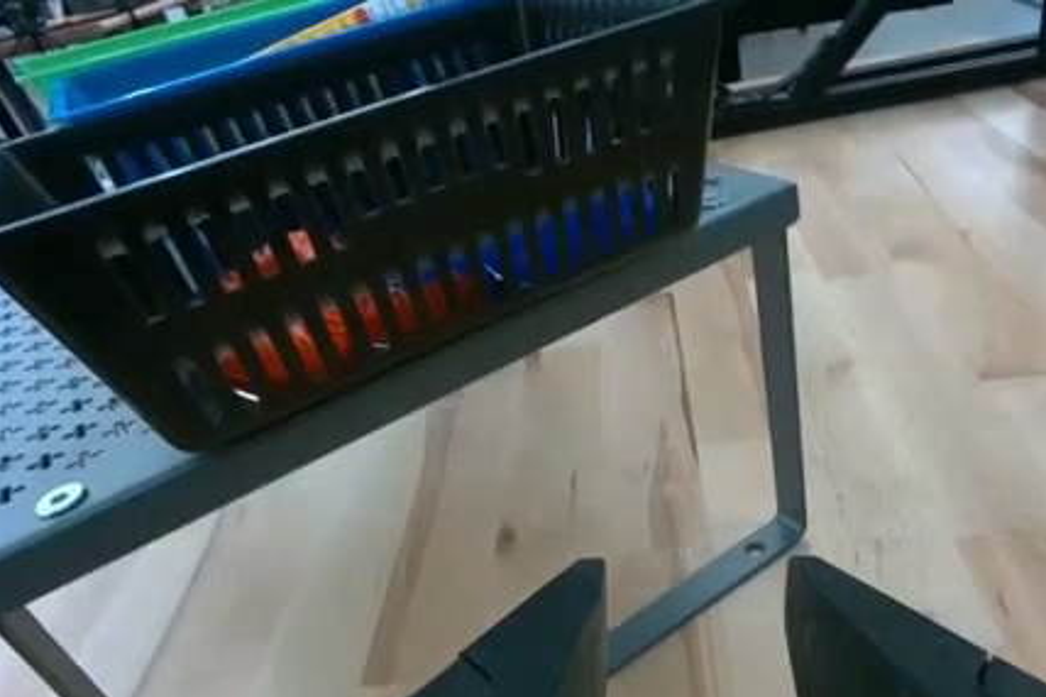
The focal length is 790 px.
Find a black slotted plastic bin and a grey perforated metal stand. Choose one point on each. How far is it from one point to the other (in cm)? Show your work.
Black slotted plastic bin: at (255, 236), depth ≈ 14.0 cm
Grey perforated metal stand: at (69, 487), depth ≈ 15.8 cm
Gap across the image ≈ 6.5 cm
Depth gap = 15.8 - 14.0 = 1.8 cm
Distance = sqrt(gap across the image^2 + depth gap^2) = sqrt(6.5^2 + 1.8^2) = 6.7 cm
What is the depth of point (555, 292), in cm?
19.0
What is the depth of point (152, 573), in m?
0.35
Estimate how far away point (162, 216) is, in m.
0.13
